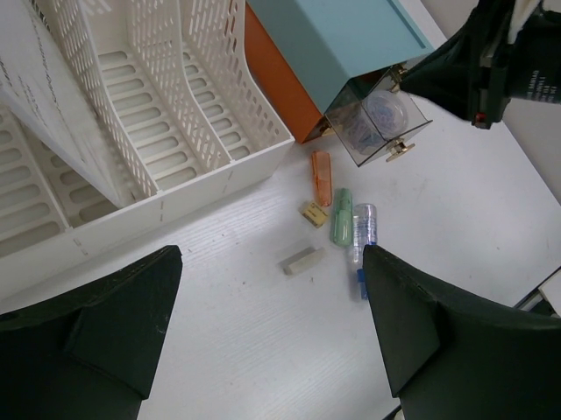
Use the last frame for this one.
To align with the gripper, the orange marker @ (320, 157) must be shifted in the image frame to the left.
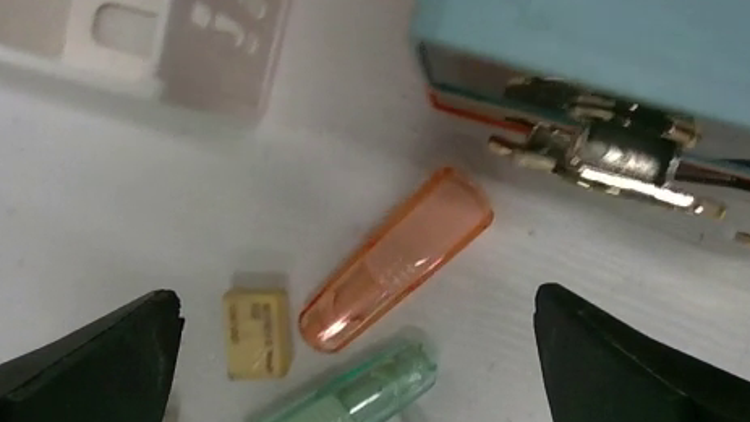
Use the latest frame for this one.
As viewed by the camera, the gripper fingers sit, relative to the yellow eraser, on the right.
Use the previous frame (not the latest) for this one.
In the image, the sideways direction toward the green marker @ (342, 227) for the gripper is right.
